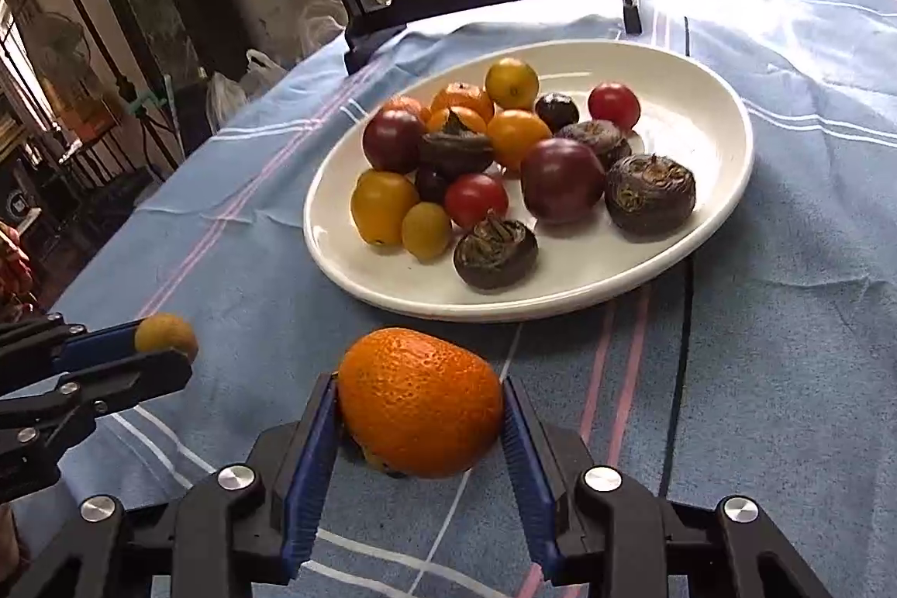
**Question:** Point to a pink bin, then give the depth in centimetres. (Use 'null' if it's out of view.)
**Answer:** null

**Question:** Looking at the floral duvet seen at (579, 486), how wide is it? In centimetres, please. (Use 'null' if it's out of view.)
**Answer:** null

